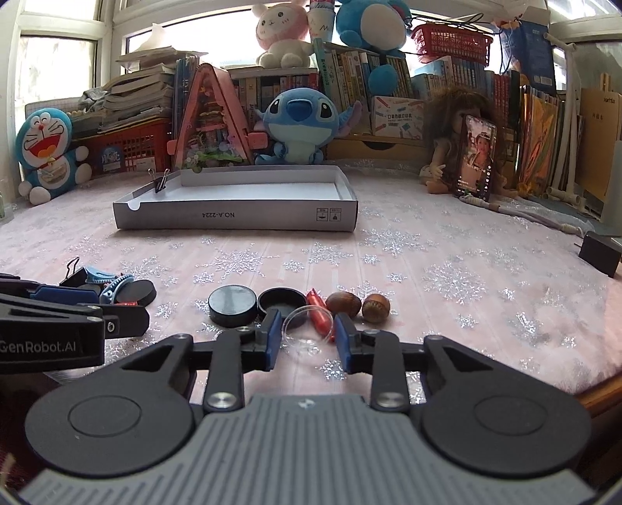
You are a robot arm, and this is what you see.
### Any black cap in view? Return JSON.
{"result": true}

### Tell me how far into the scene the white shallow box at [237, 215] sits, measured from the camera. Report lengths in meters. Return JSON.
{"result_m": 0.308}

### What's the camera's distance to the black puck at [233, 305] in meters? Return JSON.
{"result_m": 0.181}

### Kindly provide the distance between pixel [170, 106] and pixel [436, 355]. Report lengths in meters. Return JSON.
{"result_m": 0.738}

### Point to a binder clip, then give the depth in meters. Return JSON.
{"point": [159, 181], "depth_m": 0.421}

